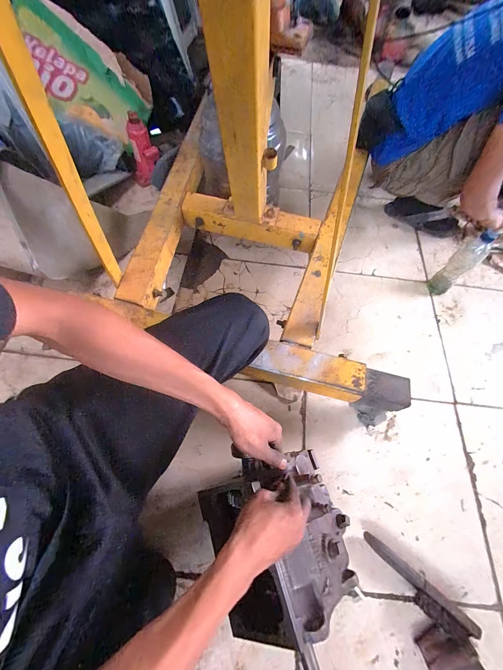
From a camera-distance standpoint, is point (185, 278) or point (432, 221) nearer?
point (185, 278)

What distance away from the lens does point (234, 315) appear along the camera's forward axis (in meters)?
0.452

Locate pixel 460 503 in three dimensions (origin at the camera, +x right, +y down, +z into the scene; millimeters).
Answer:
(473, 379, 594)

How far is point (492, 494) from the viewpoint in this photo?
0.607m

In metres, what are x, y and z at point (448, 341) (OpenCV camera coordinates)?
(0.589, 0.019, 0.773)

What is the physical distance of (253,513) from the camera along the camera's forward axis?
0.331 meters

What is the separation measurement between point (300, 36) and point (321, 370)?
57.7 cm

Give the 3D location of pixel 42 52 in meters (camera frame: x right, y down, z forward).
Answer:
(-0.654, -0.889, 0.819)

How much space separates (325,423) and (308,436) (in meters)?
0.056

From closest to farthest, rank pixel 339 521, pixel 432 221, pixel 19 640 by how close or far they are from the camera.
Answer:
pixel 19 640
pixel 339 521
pixel 432 221

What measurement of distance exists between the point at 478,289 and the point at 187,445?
3.355 ft

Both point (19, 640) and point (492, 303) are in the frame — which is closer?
point (19, 640)

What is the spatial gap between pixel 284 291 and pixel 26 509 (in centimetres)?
71.5

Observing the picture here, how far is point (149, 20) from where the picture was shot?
0.803 meters

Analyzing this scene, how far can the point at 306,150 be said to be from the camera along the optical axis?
1.257 meters

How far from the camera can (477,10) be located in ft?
1.964

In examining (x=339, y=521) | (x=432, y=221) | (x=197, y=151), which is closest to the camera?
(x=339, y=521)

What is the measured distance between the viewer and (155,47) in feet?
2.953

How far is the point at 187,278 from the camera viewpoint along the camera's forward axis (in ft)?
2.759

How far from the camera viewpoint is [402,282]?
86.3cm

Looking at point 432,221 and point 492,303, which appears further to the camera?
point 432,221

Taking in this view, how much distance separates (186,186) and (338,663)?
1123 mm

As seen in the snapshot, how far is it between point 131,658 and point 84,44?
1349 mm
